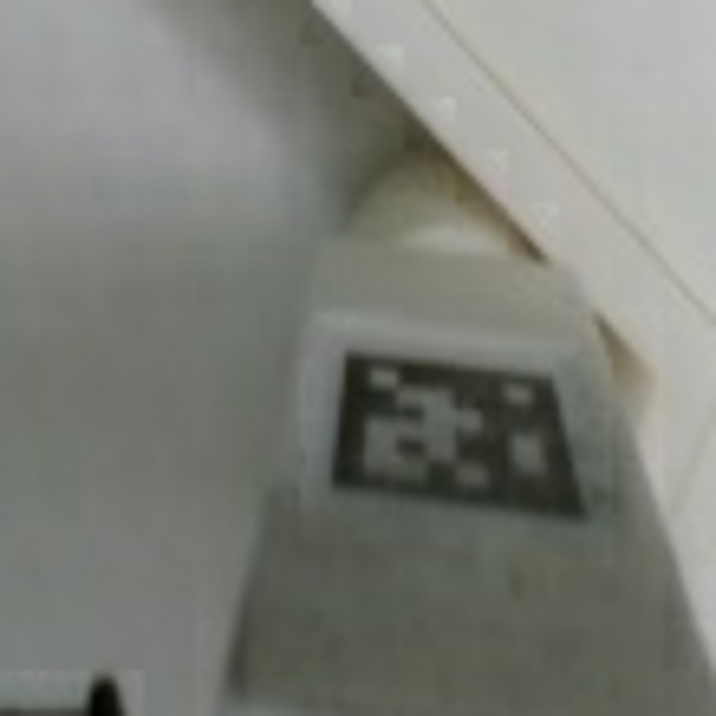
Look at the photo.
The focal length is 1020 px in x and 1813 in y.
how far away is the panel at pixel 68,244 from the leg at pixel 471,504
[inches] 3
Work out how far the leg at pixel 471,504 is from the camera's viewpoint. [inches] 3
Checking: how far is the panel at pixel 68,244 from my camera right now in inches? 6
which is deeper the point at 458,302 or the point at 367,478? point at 458,302
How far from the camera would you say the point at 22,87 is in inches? 6
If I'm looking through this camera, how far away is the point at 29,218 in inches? 6
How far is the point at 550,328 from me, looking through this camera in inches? 4
